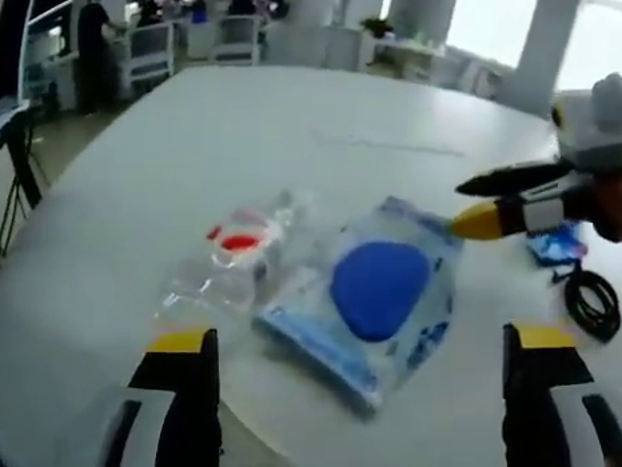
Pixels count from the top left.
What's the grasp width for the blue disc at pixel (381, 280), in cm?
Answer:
7.6 cm.
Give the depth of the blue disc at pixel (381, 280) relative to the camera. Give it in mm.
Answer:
239 mm.
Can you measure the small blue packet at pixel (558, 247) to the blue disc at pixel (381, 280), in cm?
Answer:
28.5 cm.
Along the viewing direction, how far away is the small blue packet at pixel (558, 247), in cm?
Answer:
32.8 cm.
